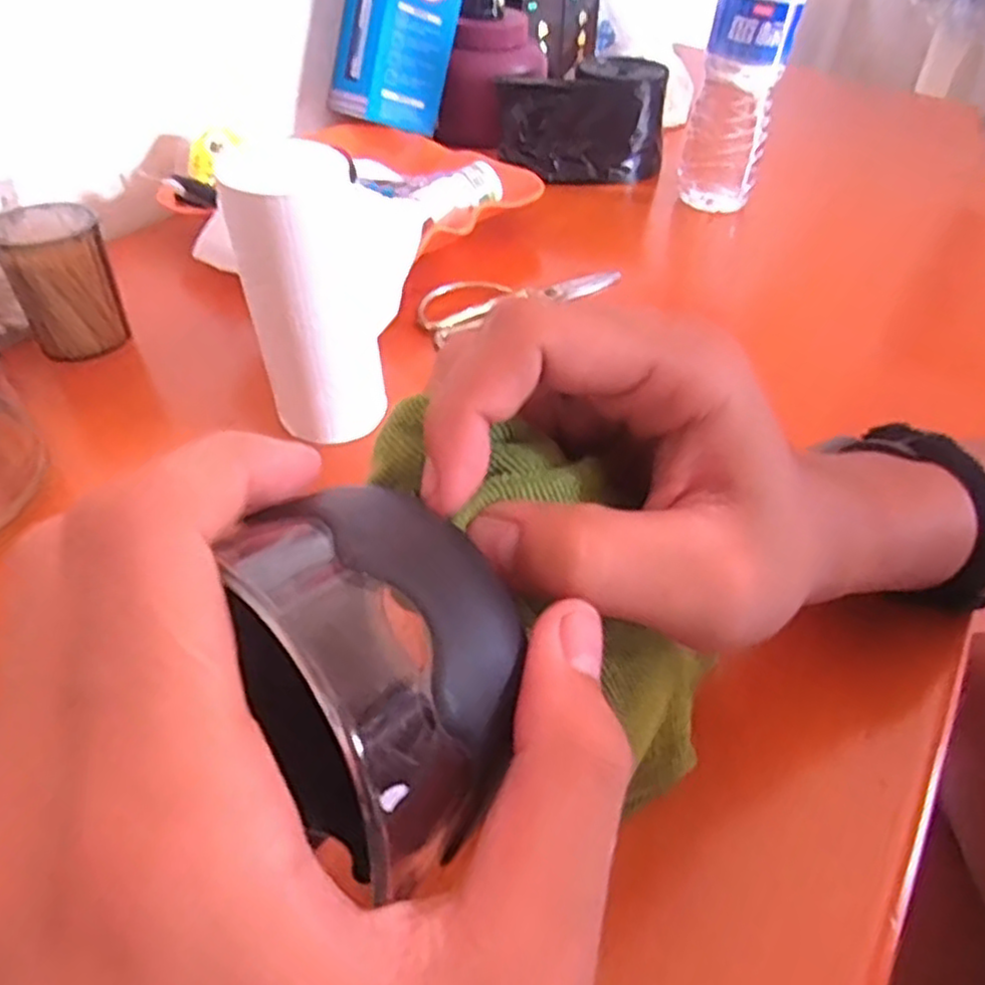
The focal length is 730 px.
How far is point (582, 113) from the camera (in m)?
0.607
